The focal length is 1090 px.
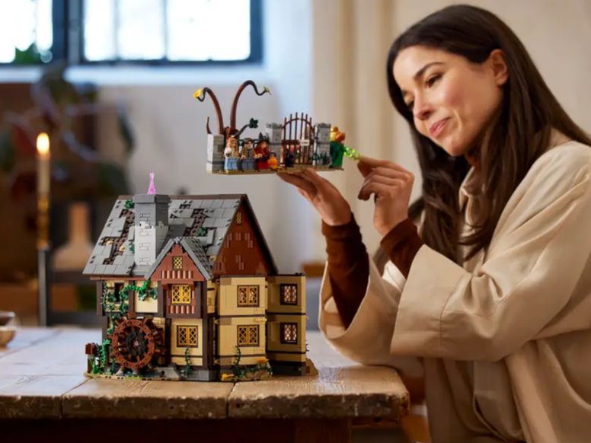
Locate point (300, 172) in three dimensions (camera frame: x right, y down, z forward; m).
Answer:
(0.01, -0.09, 2.03)

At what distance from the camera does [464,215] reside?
8.58ft

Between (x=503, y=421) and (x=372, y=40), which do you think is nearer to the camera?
(x=503, y=421)

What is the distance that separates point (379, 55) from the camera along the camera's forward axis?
538 centimetres

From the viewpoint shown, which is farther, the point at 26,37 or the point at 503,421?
the point at 26,37

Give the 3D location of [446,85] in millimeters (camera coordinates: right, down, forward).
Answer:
(333, -300, 2409)

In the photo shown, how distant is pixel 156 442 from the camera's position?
1.81 meters

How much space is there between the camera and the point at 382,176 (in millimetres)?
2184

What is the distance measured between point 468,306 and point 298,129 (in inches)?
18.5

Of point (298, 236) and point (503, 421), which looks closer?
point (503, 421)

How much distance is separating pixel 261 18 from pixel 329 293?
4378 mm

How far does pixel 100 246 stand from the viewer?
2.00 m

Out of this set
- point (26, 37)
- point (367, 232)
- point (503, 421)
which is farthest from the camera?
point (26, 37)

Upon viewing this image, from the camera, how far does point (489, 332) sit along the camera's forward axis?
6.70 ft

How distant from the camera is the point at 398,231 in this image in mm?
2210

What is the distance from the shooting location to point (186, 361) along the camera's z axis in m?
1.87

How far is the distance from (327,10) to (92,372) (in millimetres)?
3743

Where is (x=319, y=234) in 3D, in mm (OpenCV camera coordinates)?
(118, 66, 5387)

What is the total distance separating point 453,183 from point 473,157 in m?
0.16

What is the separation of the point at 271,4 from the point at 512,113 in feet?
13.3

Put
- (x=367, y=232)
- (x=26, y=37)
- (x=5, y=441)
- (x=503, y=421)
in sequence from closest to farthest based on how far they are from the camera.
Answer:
1. (x=5, y=441)
2. (x=503, y=421)
3. (x=367, y=232)
4. (x=26, y=37)

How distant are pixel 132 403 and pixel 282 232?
4407mm

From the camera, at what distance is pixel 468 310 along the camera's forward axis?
206 centimetres
